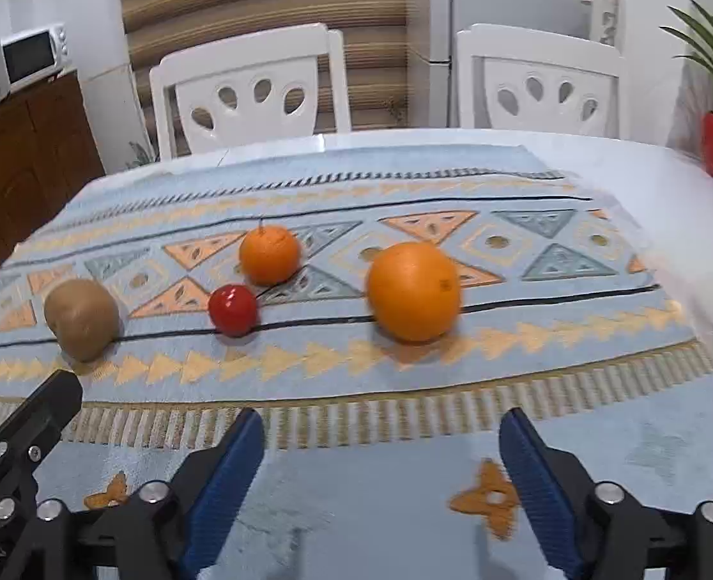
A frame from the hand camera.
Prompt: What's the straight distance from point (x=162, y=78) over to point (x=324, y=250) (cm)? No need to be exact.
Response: 58 centimeters

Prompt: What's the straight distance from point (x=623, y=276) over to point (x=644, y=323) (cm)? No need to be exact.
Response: 5 centimeters

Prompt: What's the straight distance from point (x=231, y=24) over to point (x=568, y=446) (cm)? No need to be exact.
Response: 187 centimeters

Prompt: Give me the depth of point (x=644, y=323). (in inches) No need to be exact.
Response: 9 inches

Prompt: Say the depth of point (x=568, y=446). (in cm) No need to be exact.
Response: 17 centimeters

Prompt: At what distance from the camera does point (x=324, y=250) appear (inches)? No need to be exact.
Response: 12 inches

